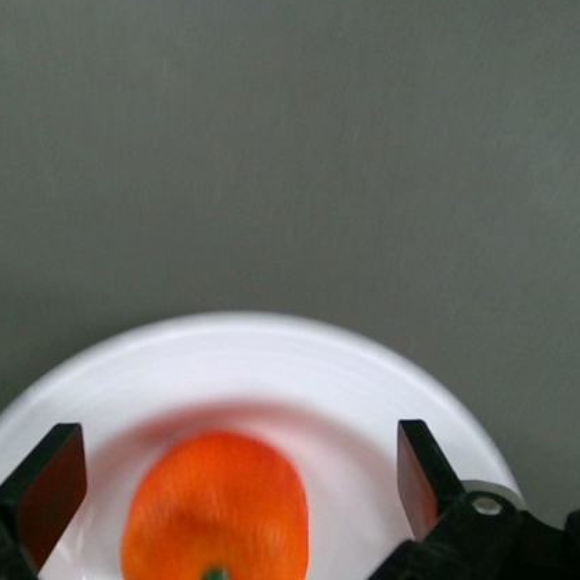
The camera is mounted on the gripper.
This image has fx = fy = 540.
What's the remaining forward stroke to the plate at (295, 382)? 27 mm.
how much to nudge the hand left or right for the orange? Left 7 mm.
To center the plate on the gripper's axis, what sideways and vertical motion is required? Right 17 mm; up 14 mm.
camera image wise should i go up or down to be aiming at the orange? Down.
